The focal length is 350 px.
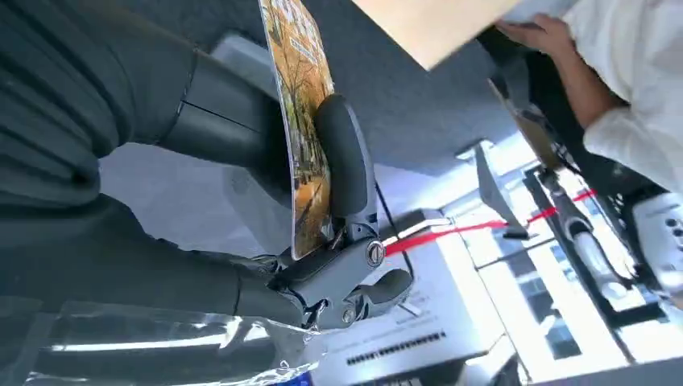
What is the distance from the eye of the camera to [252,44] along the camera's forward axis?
136.3 cm

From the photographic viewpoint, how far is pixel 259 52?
140.9cm

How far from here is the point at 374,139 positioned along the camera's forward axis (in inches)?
104.09

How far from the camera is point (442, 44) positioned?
1.673 feet

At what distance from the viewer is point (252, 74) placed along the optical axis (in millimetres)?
1482

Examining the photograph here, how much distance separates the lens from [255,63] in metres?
1.438
